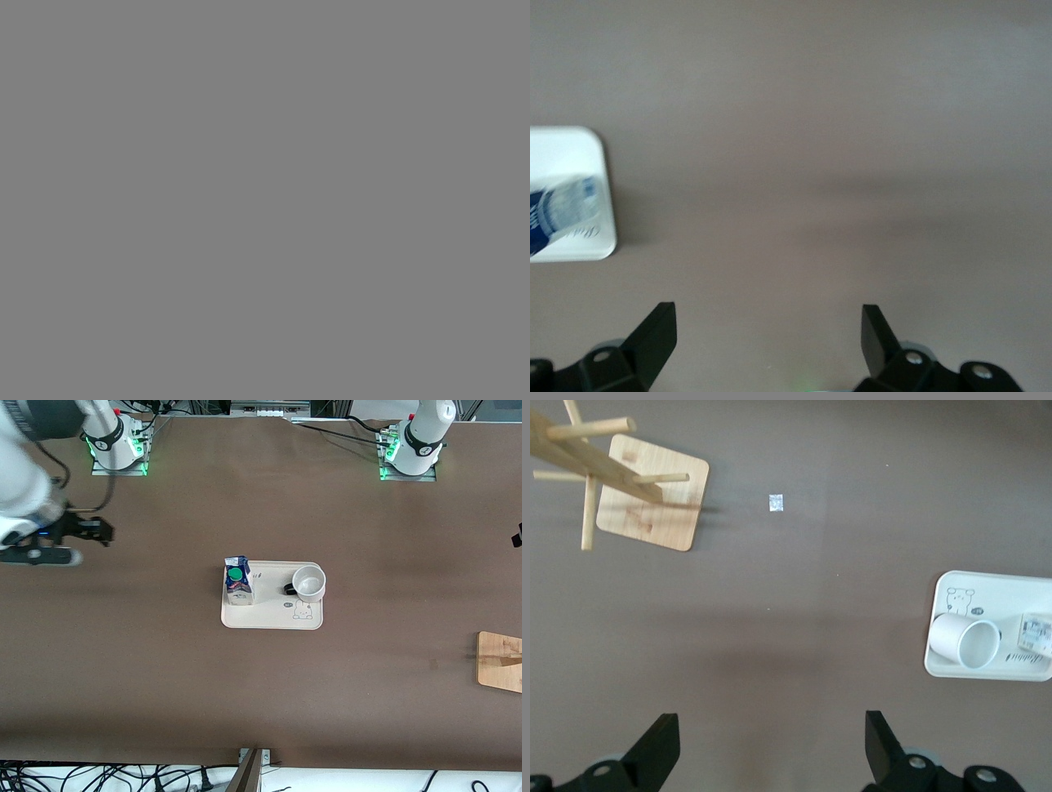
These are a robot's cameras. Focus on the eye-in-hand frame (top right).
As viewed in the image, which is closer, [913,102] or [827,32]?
[827,32]

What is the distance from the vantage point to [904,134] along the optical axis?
53.1cm

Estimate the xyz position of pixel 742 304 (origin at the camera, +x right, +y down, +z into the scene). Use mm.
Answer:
(-94, 199, 588)

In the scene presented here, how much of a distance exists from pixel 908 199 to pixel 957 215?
10.2 cm

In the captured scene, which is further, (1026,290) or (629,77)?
(1026,290)

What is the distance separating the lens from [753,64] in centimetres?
48.7

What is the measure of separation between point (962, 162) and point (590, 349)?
766 mm

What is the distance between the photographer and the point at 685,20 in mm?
466

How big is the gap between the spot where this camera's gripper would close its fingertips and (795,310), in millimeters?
462

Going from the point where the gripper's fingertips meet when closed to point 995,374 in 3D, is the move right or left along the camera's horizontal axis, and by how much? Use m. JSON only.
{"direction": "right", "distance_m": 0.072}

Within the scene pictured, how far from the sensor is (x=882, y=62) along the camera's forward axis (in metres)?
0.500

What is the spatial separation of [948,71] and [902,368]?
0.534 meters

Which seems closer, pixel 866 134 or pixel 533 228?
pixel 533 228

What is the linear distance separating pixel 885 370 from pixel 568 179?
56.2 cm

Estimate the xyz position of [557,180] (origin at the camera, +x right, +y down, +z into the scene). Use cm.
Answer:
(-37.8, -2.6, 50.2)

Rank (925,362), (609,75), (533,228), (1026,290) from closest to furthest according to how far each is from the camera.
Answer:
(925,362) → (533,228) → (609,75) → (1026,290)

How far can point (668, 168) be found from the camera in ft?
1.695

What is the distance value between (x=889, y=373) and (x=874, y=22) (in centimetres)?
51.4

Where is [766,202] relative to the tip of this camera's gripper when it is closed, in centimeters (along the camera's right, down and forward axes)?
(-3.4, -5.1, 37.9)

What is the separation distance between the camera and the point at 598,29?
460 millimetres

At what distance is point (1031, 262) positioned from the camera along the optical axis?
0.611 metres

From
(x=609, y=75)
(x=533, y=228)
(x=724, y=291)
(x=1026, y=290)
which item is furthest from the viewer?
(x=1026, y=290)

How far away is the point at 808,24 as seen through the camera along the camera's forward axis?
0.479m

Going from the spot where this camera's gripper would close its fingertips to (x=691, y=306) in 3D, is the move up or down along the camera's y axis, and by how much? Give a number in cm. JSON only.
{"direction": "down", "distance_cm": 14.2}

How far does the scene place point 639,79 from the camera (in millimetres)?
481

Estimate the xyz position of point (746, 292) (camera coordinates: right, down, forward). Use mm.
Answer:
(-86, 176, 583)

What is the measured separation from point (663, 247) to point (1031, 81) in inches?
27.10
